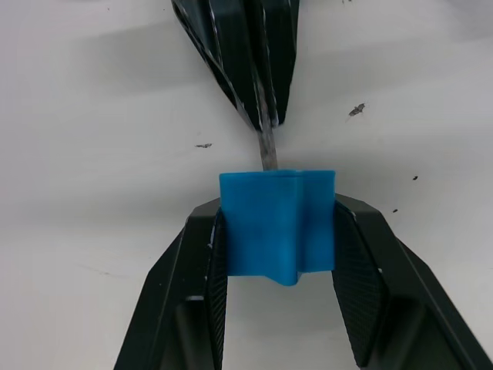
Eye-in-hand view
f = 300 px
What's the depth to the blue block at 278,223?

roughly 3.1 in

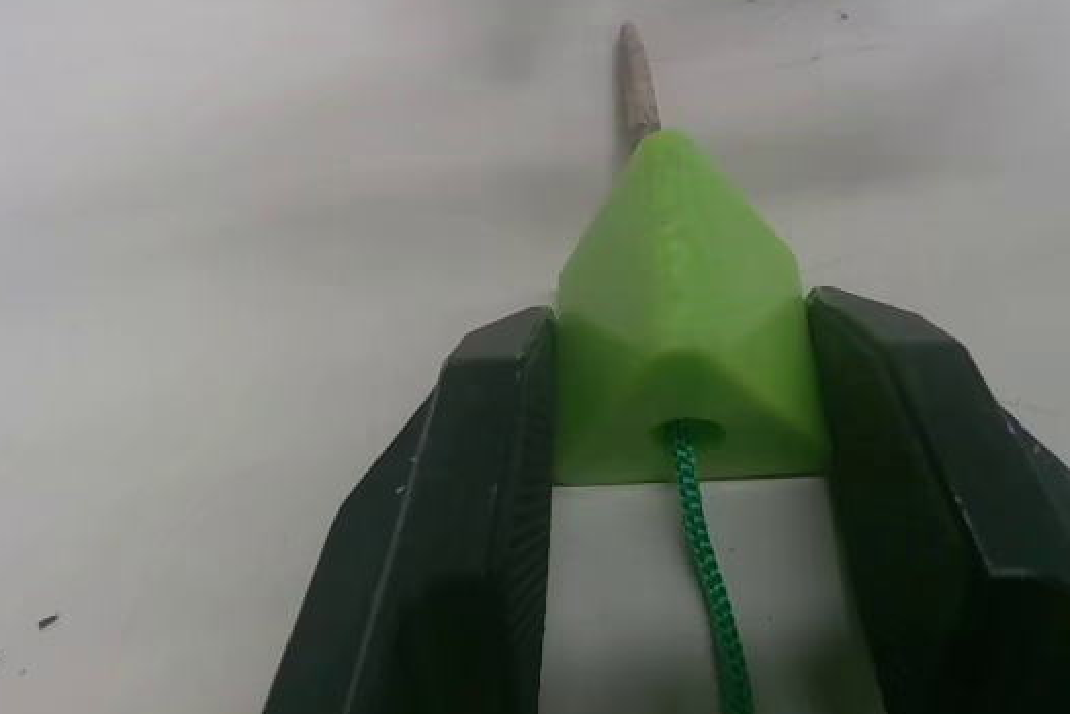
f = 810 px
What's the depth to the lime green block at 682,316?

roughly 3.1 in

